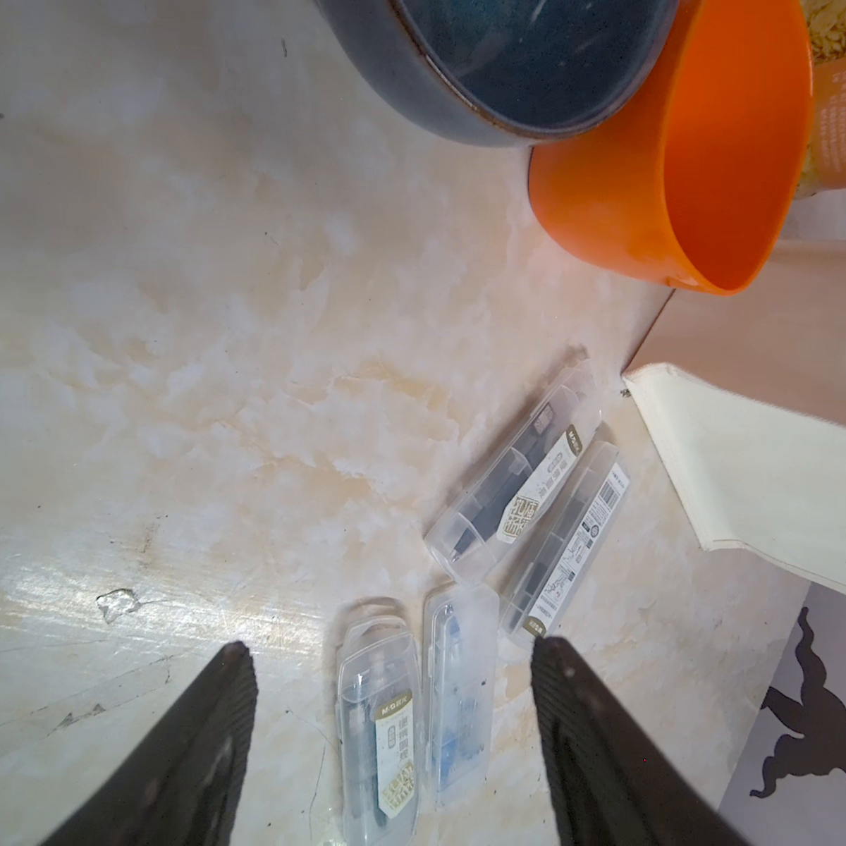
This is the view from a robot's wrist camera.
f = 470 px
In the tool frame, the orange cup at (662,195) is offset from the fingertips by 9.8 cm to the right, 7.5 cm up and 12.1 cm forward.
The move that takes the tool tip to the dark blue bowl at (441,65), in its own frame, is 1.4 cm to the right, 10.7 cm up and 8.6 cm forward.
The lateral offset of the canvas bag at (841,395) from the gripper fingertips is 21.9 cm to the right.
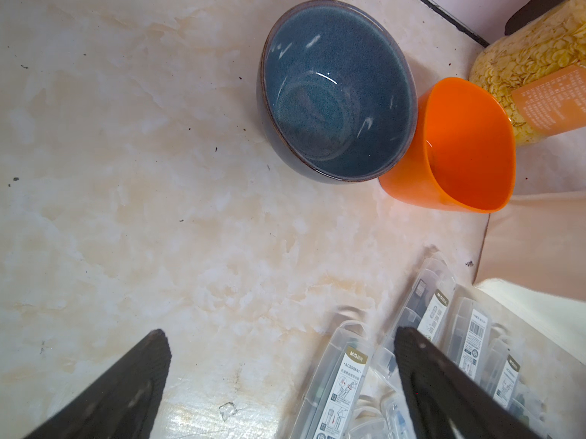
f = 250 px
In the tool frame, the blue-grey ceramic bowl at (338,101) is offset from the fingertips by 6.0 cm to the right, 5.8 cm up and 21.2 cm forward.
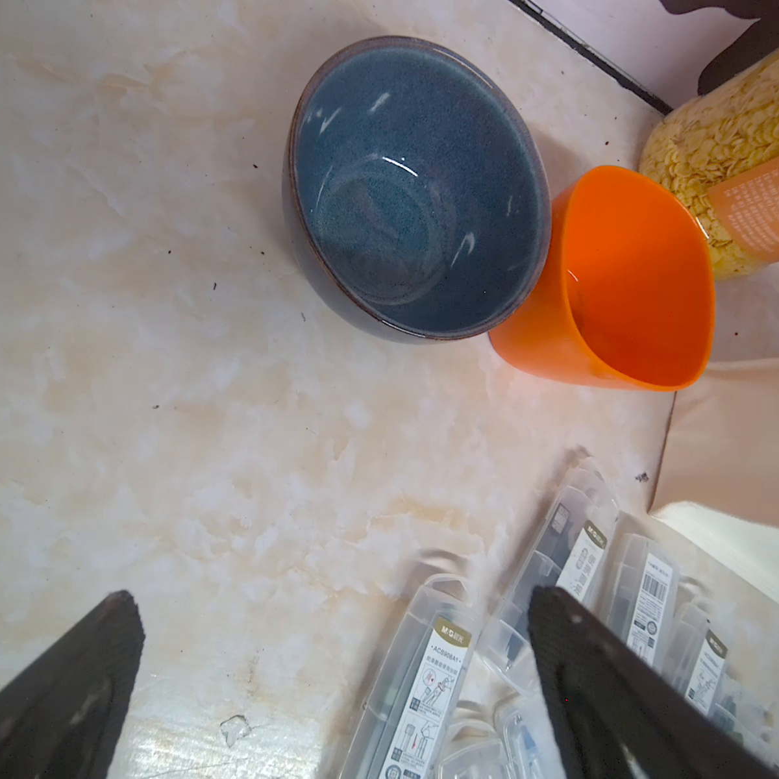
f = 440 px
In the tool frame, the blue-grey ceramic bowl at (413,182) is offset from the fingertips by 5.0 cm to the right, 6.6 cm up and 22.2 cm forward.
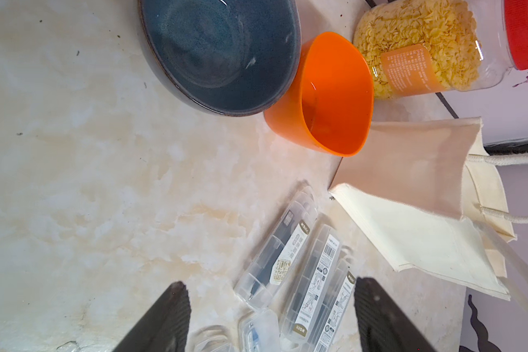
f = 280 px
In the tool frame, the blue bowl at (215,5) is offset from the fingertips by 5.1 cm to the left, 8.0 cm up and 22.5 cm forward.
